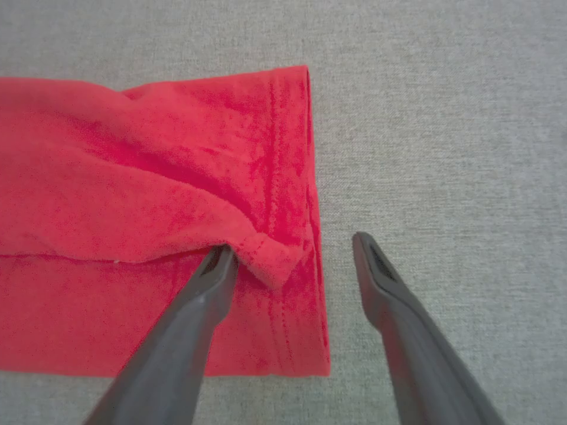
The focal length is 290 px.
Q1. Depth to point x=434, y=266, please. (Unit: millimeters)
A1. 120 millimeters

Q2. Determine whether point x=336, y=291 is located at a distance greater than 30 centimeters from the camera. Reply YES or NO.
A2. NO

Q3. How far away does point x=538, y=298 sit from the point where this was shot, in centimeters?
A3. 11.4 centimeters

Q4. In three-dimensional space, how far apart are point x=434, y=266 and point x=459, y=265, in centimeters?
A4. 1.0 centimeters

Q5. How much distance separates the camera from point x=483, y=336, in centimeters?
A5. 11.3 centimeters

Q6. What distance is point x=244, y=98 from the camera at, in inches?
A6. 5.3 inches

